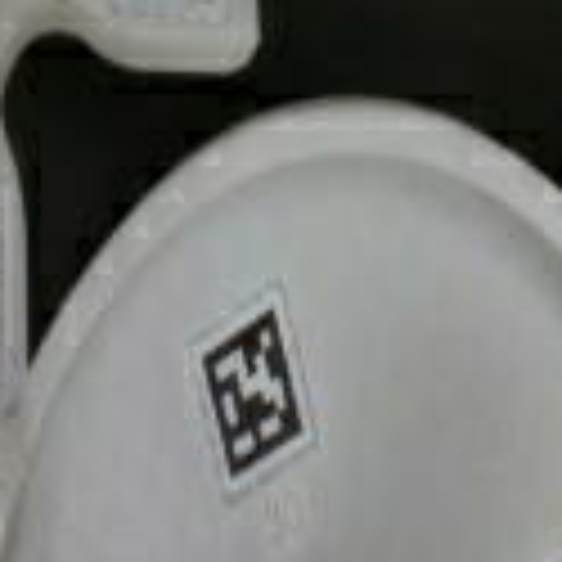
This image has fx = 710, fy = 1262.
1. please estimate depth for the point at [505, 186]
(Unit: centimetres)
16.4 cm
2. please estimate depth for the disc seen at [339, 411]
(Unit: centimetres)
18.1 cm
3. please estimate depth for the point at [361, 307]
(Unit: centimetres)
17.8 cm
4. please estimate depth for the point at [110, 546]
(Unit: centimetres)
18.7 cm
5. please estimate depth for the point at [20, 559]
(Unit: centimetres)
18.7 cm
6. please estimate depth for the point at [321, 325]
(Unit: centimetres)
17.9 cm
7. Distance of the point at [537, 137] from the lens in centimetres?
17.8 cm
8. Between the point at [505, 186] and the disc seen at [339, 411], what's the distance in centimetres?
5.1 cm
